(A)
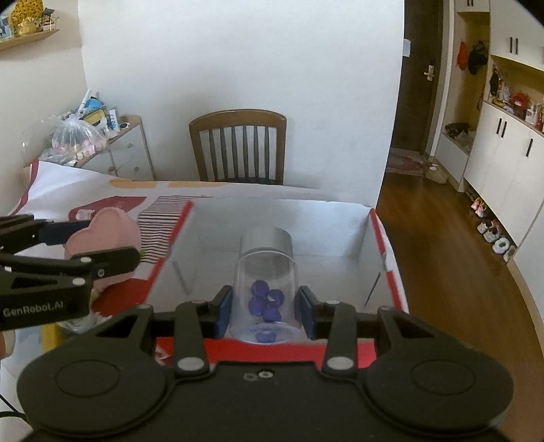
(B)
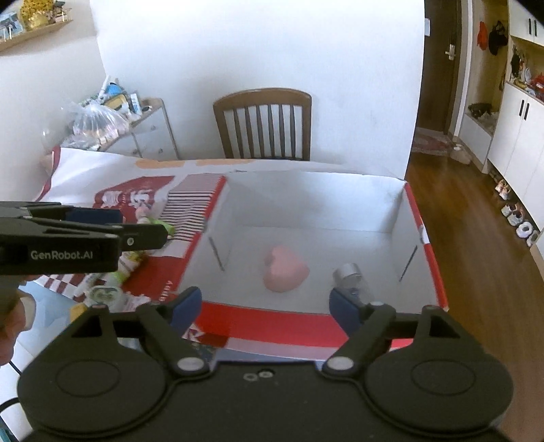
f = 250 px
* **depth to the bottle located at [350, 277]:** 13in
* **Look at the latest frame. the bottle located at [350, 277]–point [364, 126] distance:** 41in
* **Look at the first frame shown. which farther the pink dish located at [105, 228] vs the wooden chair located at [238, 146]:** the wooden chair
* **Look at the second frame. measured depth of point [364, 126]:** 44in
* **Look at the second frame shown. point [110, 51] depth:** 37in
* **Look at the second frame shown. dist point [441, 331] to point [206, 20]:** 51in
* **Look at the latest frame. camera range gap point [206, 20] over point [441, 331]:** 30in
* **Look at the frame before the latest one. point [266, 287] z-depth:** 5in
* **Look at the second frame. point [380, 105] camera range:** 40in
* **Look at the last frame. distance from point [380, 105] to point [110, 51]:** 58in
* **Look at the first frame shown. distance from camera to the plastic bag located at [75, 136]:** 30in
